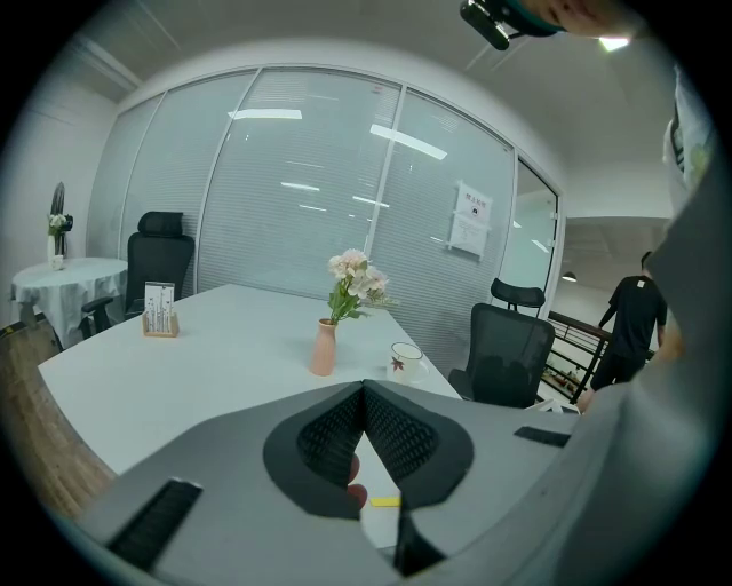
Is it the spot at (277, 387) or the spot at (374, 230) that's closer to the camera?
The spot at (277, 387)
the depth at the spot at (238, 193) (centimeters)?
Roughly 83.7 cm
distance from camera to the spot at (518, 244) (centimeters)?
Roughly 125.9 cm
